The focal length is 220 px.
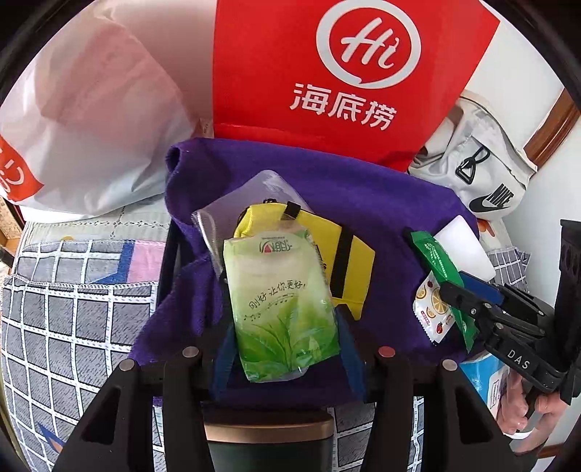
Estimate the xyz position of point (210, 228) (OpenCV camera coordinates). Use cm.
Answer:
(-5.3, -1.7, 14.7)

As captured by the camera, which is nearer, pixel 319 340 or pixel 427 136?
pixel 319 340

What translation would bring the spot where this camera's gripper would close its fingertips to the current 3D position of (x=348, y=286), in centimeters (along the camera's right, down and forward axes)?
(4.5, -1.0, 2.8)

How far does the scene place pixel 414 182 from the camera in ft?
0.742

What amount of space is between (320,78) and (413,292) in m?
0.208

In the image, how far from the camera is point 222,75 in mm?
127

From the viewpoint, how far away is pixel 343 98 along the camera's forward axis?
150mm

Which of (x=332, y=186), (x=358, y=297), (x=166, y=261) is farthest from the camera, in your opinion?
(x=332, y=186)

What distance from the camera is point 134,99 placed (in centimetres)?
9.8

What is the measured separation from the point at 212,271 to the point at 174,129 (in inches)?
5.03

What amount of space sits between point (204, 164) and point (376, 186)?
0.177 metres

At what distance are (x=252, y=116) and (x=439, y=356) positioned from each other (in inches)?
11.27

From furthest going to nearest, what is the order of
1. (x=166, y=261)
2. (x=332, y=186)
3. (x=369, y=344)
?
(x=332, y=186) > (x=166, y=261) > (x=369, y=344)

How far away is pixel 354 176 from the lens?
216 mm

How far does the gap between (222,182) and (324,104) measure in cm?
11.3

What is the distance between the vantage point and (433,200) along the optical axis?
0.774 ft

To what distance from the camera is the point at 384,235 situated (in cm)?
21.2

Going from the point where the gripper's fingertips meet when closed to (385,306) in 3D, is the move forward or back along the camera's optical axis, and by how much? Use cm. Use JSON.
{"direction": "forward", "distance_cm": 4.7}

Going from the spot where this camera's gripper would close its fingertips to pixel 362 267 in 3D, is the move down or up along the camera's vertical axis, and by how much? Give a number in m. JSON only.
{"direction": "up", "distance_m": 0.023}

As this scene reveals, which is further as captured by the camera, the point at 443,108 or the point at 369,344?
the point at 443,108

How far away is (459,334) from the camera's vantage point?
179 mm

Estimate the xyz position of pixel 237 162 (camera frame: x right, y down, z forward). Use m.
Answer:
(-0.045, -0.083, 0.191)

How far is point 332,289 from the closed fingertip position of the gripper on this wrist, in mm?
42

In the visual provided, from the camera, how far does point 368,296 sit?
179 mm

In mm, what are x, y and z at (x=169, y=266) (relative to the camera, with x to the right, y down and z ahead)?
(-77, 9, 131)

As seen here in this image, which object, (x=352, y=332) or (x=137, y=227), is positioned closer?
(x=352, y=332)

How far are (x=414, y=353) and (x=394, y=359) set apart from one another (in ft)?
0.448
